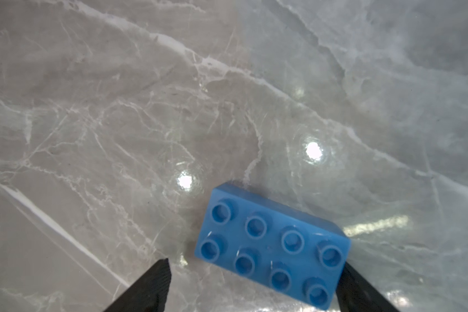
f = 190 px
the light-blue lego brick at pixel x=272, y=248 fingertip range: 2cm
